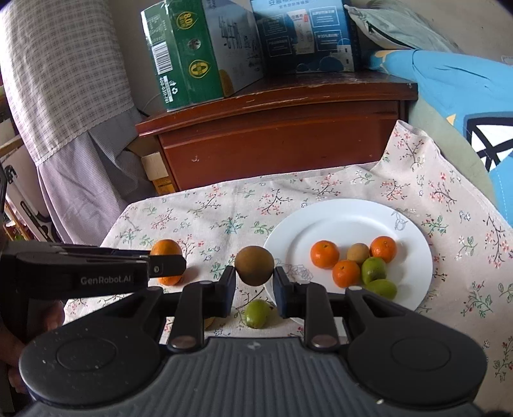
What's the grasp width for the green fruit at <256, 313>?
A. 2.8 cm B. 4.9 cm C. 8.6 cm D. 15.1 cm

A.

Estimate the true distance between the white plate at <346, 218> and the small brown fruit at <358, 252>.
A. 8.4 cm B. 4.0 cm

A.

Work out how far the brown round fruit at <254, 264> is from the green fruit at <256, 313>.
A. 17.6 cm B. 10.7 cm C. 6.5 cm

B.

